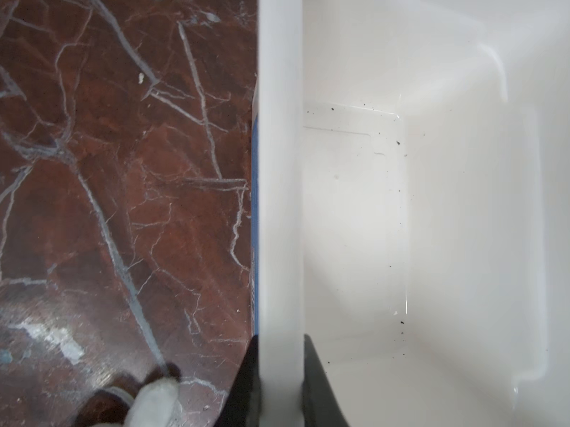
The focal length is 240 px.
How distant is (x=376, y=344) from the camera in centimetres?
26.3

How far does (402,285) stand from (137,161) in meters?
0.30

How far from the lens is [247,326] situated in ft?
0.77

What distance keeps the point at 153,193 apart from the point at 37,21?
5.98 inches

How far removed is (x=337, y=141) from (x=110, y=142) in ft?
0.70

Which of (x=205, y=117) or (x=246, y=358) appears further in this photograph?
(x=205, y=117)

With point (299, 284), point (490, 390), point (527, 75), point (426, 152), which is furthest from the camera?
point (426, 152)

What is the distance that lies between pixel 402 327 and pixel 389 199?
5.38 inches

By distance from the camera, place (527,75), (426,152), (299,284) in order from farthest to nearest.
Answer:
(426,152) > (527,75) > (299,284)

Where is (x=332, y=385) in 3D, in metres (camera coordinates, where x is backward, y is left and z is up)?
(-0.235, -0.047, -0.158)

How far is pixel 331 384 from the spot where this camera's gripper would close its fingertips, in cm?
18.4

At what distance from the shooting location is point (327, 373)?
24.3cm

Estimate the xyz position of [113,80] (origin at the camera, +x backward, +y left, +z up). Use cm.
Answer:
(-20.4, 14.8, 10.7)

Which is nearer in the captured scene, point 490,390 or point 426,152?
point 490,390

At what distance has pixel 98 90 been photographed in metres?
0.20

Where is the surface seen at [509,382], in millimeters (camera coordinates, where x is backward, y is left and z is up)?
(-194, -179, -126)

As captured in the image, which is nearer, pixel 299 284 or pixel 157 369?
pixel 299 284

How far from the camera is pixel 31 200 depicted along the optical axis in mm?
184

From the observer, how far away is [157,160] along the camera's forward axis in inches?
8.42

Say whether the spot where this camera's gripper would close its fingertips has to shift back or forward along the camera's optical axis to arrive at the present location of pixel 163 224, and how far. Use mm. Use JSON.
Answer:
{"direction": "forward", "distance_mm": 120}

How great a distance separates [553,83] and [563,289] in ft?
0.44

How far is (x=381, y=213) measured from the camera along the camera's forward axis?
272 millimetres

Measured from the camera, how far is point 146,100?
21.2 cm

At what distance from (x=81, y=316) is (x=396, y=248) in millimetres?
306

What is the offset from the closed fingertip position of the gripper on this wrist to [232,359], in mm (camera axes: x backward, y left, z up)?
(-136, 48, -81)

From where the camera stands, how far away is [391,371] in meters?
0.25

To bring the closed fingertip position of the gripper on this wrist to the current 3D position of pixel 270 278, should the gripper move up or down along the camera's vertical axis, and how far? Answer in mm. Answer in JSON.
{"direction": "up", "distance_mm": 33}
